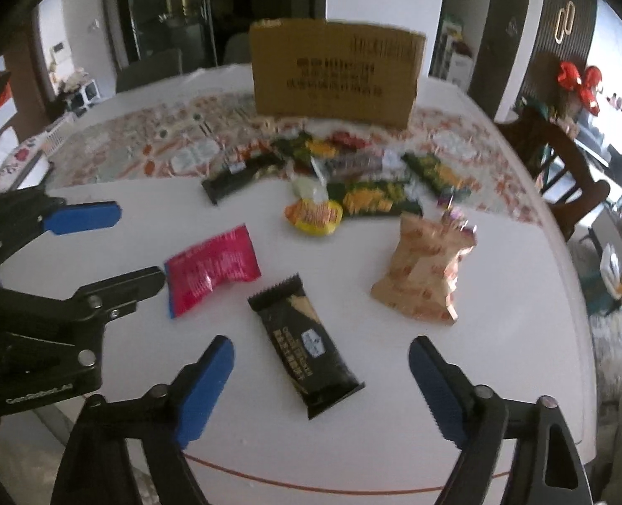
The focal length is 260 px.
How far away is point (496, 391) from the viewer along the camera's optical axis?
0.441ft

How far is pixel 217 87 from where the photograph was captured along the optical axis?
19.09 inches

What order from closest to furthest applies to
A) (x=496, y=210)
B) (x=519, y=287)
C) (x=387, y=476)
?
(x=387, y=476)
(x=519, y=287)
(x=496, y=210)

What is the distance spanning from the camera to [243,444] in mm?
125

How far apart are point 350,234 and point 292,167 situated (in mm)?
112

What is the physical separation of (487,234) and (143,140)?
526 mm

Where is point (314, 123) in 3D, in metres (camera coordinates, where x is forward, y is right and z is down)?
(0.340, 0.004, -0.186)

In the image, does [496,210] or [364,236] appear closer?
[364,236]

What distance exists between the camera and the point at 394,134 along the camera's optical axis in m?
0.33

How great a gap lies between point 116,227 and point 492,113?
3.15m

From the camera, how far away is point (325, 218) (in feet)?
0.69

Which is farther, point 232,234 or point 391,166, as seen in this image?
point 391,166

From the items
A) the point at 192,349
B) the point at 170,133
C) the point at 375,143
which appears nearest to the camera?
the point at 192,349

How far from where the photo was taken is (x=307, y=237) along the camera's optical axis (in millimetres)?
217

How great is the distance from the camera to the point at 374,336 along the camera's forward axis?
16.7 cm

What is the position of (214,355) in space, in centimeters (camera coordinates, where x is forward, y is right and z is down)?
(9.3, -3.9, 4.1)

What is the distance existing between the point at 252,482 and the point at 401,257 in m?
0.19

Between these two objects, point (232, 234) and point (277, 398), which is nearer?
point (277, 398)

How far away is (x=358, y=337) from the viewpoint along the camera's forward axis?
16.7 cm

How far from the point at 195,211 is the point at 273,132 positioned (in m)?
0.17

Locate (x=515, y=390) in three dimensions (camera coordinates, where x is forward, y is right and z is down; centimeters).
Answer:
(13.1, 15.8, 10.6)

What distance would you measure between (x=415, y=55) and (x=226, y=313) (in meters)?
0.35

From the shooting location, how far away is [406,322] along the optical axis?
0.17 metres
